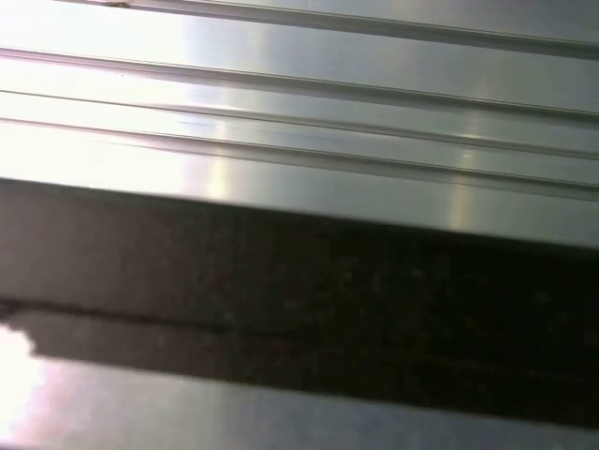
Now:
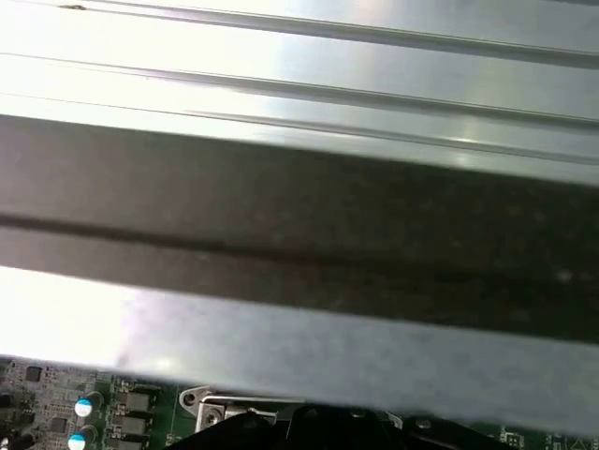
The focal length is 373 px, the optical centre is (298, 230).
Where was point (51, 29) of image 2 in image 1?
[99, 28]
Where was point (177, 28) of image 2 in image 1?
[230, 26]
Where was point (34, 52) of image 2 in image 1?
[81, 53]
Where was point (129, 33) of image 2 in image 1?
[180, 32]
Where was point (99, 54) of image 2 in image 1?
[149, 54]
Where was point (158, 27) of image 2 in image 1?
[210, 25]
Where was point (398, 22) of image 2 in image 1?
[460, 19]
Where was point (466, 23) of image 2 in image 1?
[532, 20]
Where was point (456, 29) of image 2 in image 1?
[521, 27]
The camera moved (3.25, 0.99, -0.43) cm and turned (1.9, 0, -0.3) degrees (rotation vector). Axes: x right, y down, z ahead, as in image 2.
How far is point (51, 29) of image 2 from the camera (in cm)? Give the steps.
Match in image 1: (99, 28)
Lens distortion: small
With the camera's turn undone = (99, 28) rotated by (-1.9, 0, 0.3) degrees = (103, 43)
Disparity in x = 103 - 51 = 52 px
Pixels from centre = 103 - 298 = -195 px
Depth = (focal length × move right - pixels from centre × move ahead) / disparity = (373 × 3.25 - (-195) × (-0.43)) / 52 = (1212.25 - 83.85) / 52 = 1128.4 / 52 = 21.7 cm
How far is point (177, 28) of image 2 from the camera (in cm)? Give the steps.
Match in image 1: (230, 26)
Lens distortion: small
With the camera's turn undone = (230, 26) rotated by (-1.9, 0, 0.3) degrees = (232, 41)
Disparity in x = 232 - 177 = 55 px
Pixels from centre = 232 - 298 = -66 px
Depth = (focal length × move right - pixels from centre × move ahead) / disparity = (373 × 3.25 - (-66) × (-0.43)) / 55 = (1212.25 - 28.38) / 55 = 1183.87 / 55 = 21.5 cm
